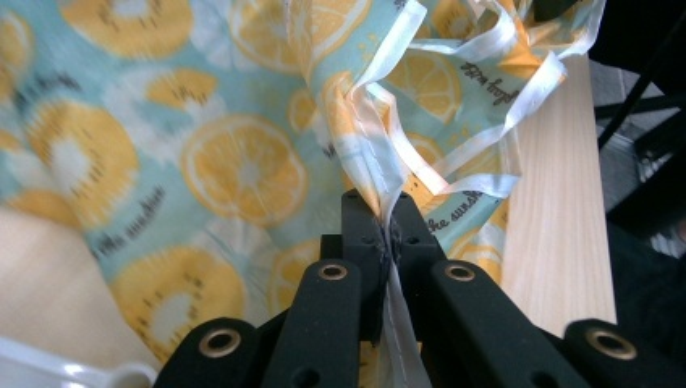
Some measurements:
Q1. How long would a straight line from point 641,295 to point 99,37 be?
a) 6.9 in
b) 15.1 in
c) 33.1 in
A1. b

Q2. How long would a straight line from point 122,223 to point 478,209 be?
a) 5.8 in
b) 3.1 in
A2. a

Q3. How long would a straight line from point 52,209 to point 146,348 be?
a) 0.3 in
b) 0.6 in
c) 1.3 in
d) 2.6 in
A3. d

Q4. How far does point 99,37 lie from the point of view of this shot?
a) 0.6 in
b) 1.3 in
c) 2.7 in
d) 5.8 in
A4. d

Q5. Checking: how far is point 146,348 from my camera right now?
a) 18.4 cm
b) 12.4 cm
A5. b

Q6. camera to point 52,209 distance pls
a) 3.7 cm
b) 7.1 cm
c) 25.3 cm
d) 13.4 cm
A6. d

